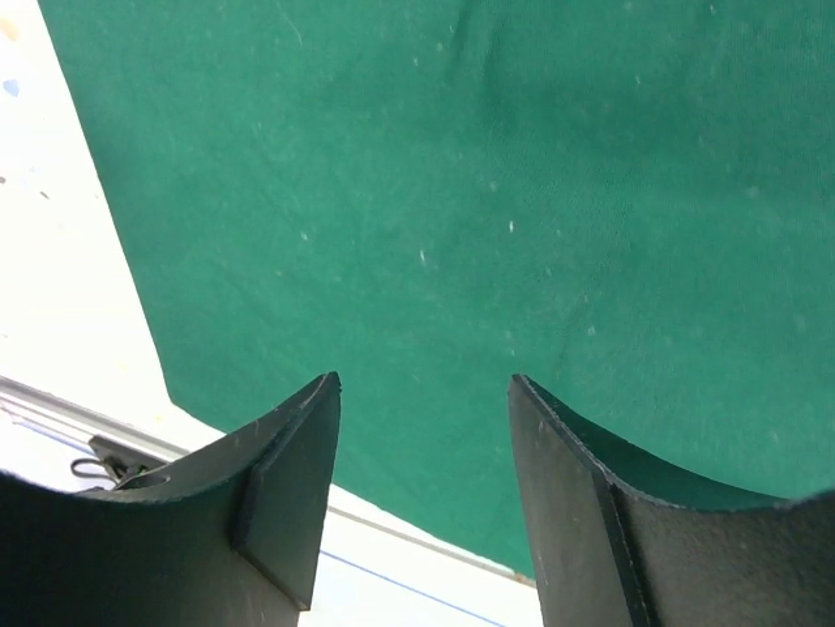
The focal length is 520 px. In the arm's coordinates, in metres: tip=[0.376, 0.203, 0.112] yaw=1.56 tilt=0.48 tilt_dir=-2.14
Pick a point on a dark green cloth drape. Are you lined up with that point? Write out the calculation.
Dark green cloth drape: at (522, 196)
Spot straight below the gripper: (515, 243)
Offset right in the image ≈ 0.001 m
Offset up in the image ≈ 0.022 m
Image right, in the arm's axes = (cos(yaw), sin(yaw)) = (cos(1.56), sin(1.56)) = (0.011, 1.000)
Image up, in the arm's axes = (-sin(yaw), cos(yaw)) = (-1.000, 0.011)
Move = offset right × image right + offset up × image up = 0.001 × (0.011, 1.000) + 0.022 × (-1.000, 0.011) = (-0.022, 0.001) m
Goal = tip + move = (0.376, 0.203) + (-0.022, 0.001) = (0.354, 0.204) m
Length of the move = √((-0.022)² + 0.001²) = 0.022 m
Lined up (within 0.02 m)? 0.022 ≥ 0.02, so no
